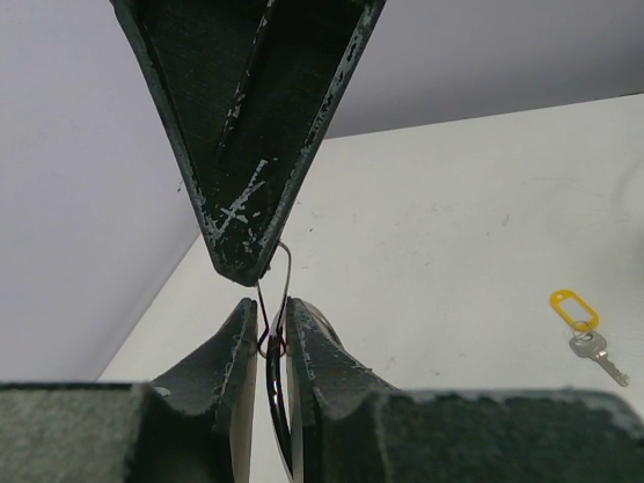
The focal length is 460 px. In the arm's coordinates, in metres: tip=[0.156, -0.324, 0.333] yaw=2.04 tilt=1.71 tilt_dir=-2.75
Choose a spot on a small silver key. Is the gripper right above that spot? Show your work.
Small silver key: at (588, 345)
Where the gripper would land: (274, 307)
Offset right in the image: about 0.133 m
Offset up in the image: about 0.138 m (as if seen from straight overhead; perspective puts the point's pixel below the landing spot)
Image right, in the arm's axes = (cos(yaw), sin(yaw)) = (cos(2.04), sin(2.04)) = (-0.452, 0.892)
Image up, in the arm's axes = (-sin(yaw), cos(yaw)) = (-0.892, -0.452)
Move = offset right * image right + offset up * image up = 0.133 * (-0.452, 0.892) + 0.138 * (-0.892, -0.452) = (-0.183, 0.056) m
Goal = tip + move = (0.156, -0.324) + (-0.183, 0.056) = (-0.027, -0.268) m
Length of the move = sqrt((-0.183)^2 + 0.056^2) = 0.191 m
Lined up (within 0.02 m)? 0.191 >= 0.02, so no
